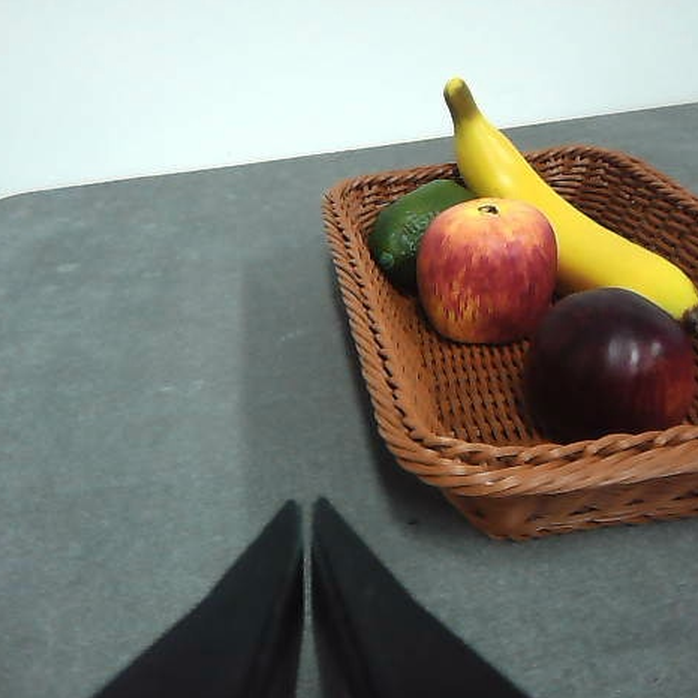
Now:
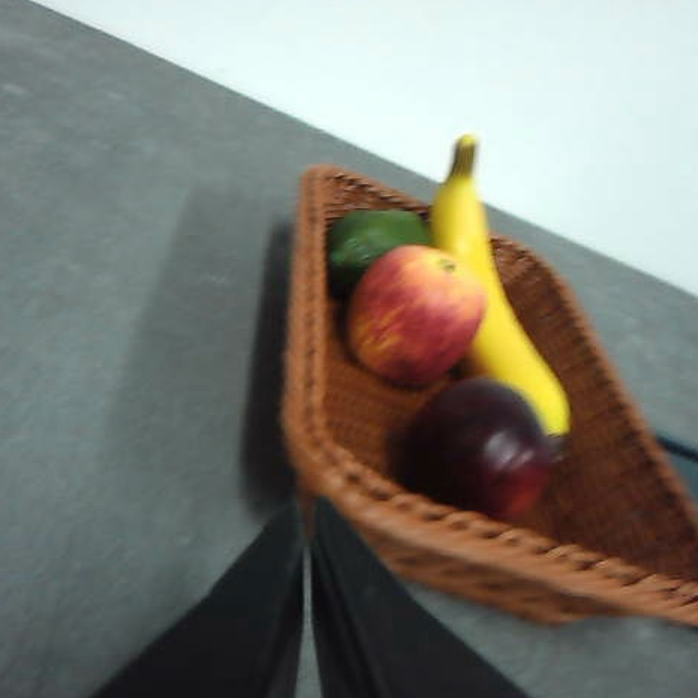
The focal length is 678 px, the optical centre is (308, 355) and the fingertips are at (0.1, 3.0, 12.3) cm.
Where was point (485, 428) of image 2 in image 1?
[594, 344]
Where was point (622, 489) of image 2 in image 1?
out of view
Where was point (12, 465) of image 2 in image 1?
[177, 583]
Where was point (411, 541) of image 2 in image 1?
[570, 489]
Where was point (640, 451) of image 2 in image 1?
out of view
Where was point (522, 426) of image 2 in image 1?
[633, 323]
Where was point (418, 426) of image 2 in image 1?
[530, 373]
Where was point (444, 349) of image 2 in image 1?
[529, 287]
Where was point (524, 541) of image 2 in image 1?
[683, 438]
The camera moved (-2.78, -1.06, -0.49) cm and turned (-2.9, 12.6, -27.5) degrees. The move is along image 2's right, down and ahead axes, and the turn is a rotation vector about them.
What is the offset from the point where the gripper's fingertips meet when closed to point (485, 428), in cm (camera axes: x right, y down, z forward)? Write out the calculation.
In image 1: (594, 344)
Lens distortion: small
With the camera's turn undone = (594, 344) rotated by (2.9, -12.6, 27.5) degrees = (418, 404)
Disparity in x = 418 - 485 = -67 px
Pixels from centre = 418 - 308 = 110 px
Depth = (focal length * move right - pixels from centre * move ahead) / disparity = (678 * (-2.78) - 110 * (-0.49)) / (-67) = (-1884.84 - (-53.9)) / (-67) = -1830.94 / (-67) = 27.3 cm
Right of the camera = (x - centre x) * depth / focal length = (485 - 308) * 27.3 / 678 = 7.1 cm
Down from the camera = (y - centre y) * depth / focal length = (428 - 355) * 27.3 / 678 = 2.9 cm
From the fingertips = (right, down, depth) - fingertips = (7.1, 2.9, 27.3) - (0.1, 3.0, 12.3) = (7.0, -0.1, 15.0) cm
Between the fingers? no
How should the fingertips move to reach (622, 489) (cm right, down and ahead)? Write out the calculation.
In image 1: out of view, so can't triangulate
Depth by eye ≈ 32.5 cm
Right of the camera ≈ 14.9 cm
Down from the camera ≈ 6.3 cm
From the fingertips = (right, down, depth) - fingertips = (14.9, 6.3, 32.5) - (0.1, 3.0, 12.3) = (14.8, 3.3, 20.2) cm
Between the fingers? no
